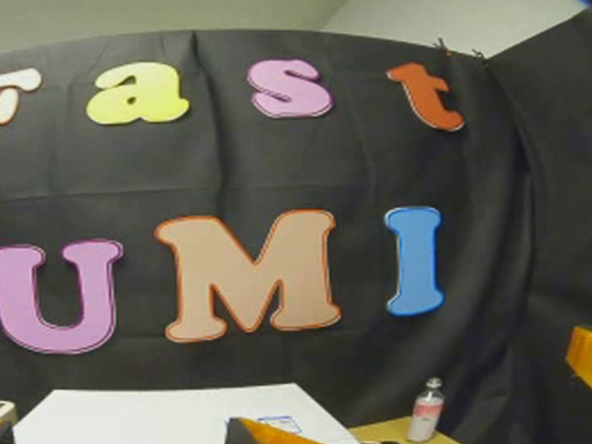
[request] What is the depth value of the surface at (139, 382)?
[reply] About 71.5 centimeters.
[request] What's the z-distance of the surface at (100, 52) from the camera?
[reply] About 83.5 centimeters.
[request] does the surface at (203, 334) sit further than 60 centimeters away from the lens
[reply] Yes.
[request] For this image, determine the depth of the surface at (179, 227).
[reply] About 78.8 centimeters.
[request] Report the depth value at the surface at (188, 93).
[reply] About 87.0 centimeters.
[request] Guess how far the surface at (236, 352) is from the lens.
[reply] About 79.3 centimeters.
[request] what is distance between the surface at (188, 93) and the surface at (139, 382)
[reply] About 72.4 centimeters.
